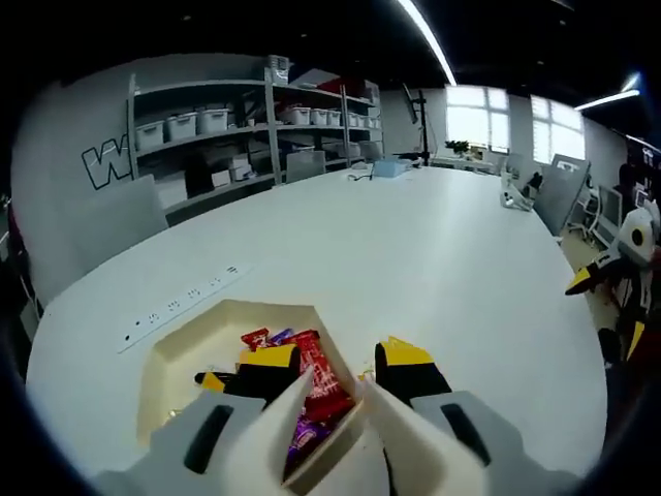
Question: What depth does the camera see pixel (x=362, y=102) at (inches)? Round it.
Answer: approx. 129 in

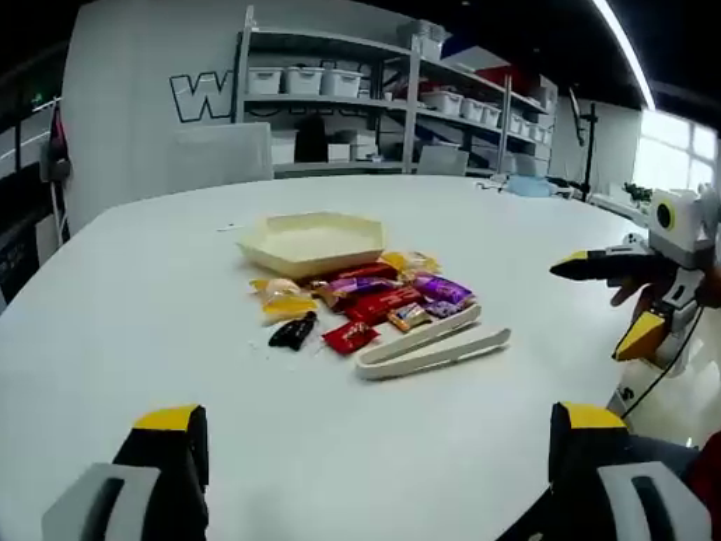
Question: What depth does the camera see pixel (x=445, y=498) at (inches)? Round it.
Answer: approx. 5 in

